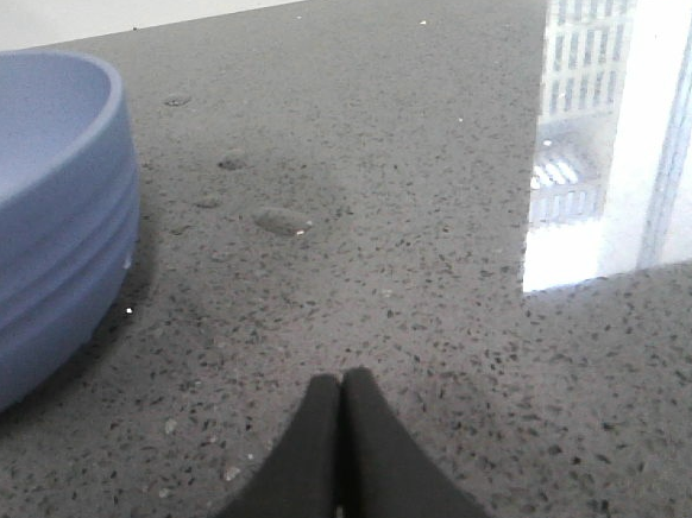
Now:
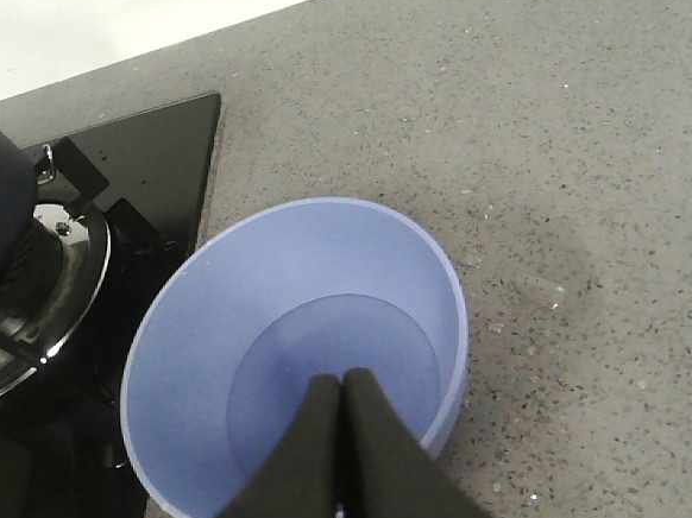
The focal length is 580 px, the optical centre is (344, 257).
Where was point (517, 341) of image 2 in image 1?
[245, 267]
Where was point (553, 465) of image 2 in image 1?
[259, 388]
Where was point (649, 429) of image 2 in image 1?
[391, 334]
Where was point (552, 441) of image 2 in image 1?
[263, 361]
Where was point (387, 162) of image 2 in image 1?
[139, 133]
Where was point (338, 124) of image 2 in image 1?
hidden
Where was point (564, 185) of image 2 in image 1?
[326, 141]
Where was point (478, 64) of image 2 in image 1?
[259, 68]
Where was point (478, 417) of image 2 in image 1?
[170, 347]
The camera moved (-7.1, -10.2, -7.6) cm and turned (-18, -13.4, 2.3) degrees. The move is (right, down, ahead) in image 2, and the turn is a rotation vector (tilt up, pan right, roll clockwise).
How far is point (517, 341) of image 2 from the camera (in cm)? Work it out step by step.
Match in image 1: (245, 267)
Lens distortion: small
Corrected for the turn = (245, 267) rotated by (18, 13.4, -2.3) degrees = (378, 81)
Disparity in y = 81 - 341 = -260 px
Pixels from centre = 81 - 257 = -176 px
Depth = (focal length * move down - pixels from centre * move ahead) / disparity = (580 * (-10.2) - (-176) * (-7.6)) / (-260) = (-5916 - 1337.6) / (-260) = -7253.6 / (-260) = 27.9 cm
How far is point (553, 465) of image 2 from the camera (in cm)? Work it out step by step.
Match in image 1: (259, 388)
Lens distortion: small
Corrected for the turn = (259, 388) rotated by (18, 13.4, -2.3) degrees = (398, 203)
Disparity in y = 203 - 465 = -262 px
Pixels from centre = 203 - 257 = -54 px
Depth = (focal length * move down - pixels from centre * move ahead) / disparity = (580 * (-10.2) - (-54) * (-7.6)) / (-262) = (-5916 - 410.4) / (-262) = -6326.4 / (-262) = 24.1 cm
